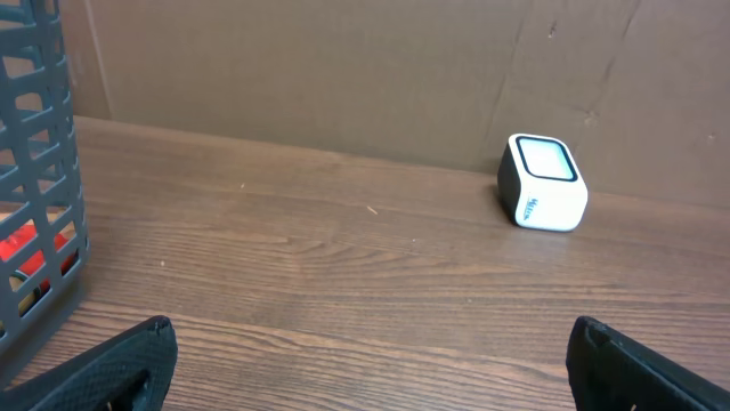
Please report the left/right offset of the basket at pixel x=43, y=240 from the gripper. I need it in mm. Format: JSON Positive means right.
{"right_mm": -192}
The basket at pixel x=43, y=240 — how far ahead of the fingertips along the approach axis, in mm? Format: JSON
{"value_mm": 116}
